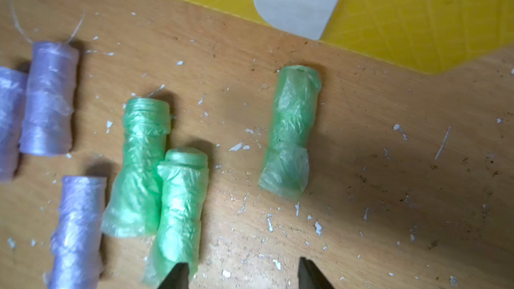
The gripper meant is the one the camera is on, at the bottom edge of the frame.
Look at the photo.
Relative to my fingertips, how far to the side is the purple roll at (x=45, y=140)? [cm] 18.3 cm left.
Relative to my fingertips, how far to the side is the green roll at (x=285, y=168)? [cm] 3.6 cm right.
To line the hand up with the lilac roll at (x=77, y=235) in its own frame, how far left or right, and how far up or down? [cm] 14.6 cm left and 5.7 cm down.
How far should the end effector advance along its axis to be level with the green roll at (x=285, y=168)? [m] 0.083 m.
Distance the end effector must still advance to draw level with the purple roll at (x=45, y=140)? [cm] 11.8 cm.
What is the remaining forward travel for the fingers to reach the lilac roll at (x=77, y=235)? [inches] 2.9 in.
